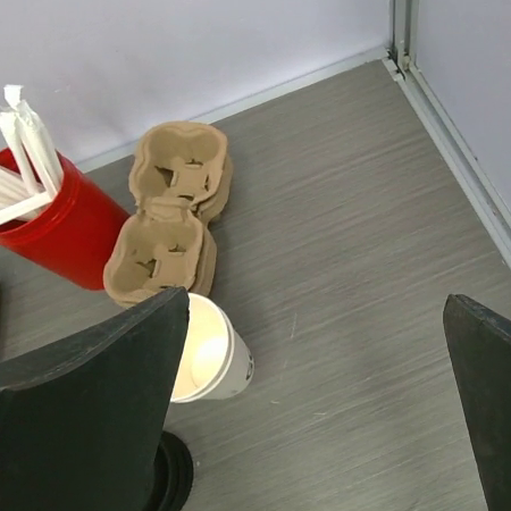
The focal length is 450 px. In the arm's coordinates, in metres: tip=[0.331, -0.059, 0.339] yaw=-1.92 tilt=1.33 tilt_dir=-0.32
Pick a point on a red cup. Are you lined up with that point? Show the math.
Red cup: at (72, 237)
Going straight down, the gripper lands at: (369, 413)
Error right in the picture: about -0.282 m
Error up in the picture: about 0.157 m
Picture right, in the arm's axes = (cos(yaw), sin(yaw)) = (cos(-1.92), sin(-1.92)) = (-0.342, -0.940)
Picture up, in the arm's axes = (-sin(yaw), cos(yaw)) = (0.940, -0.342)
Move = error right * picture right + error up * picture up = -0.282 * (-0.342, -0.940) + 0.157 * (0.940, -0.342) = (0.244, 0.211) m
Goal = tip + move = (0.331, -0.059) + (0.244, 0.211) = (0.575, 0.152) m
Distance to move = sqrt(0.244^2 + 0.211^2) = 0.323 m
Lined up (within 0.02 m)? 0.323 >= 0.02, so no
